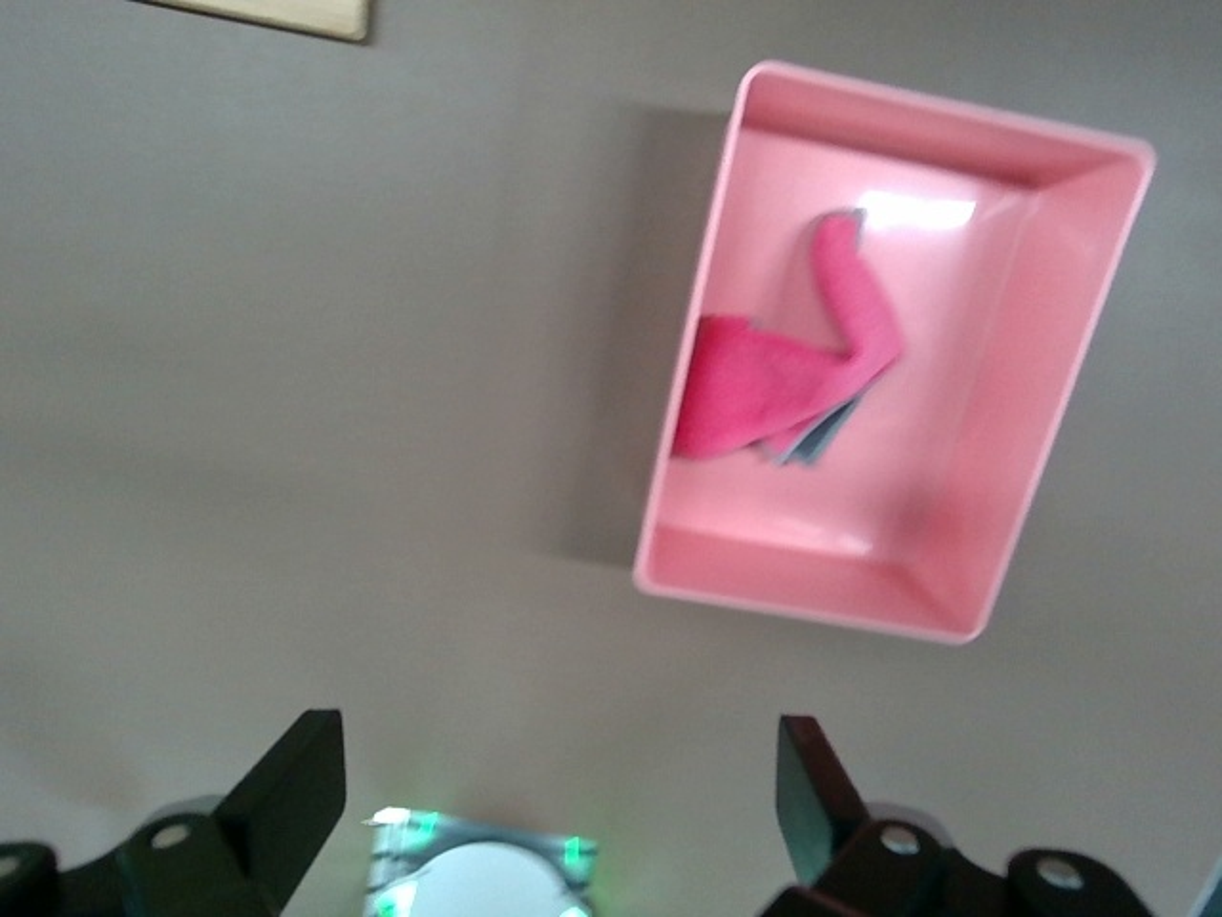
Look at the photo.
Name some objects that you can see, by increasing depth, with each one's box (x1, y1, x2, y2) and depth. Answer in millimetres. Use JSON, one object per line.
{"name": "pink plastic bin", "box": [634, 63, 1155, 644], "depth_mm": 523}
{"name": "pink cloth", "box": [672, 210, 903, 458], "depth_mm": 530}

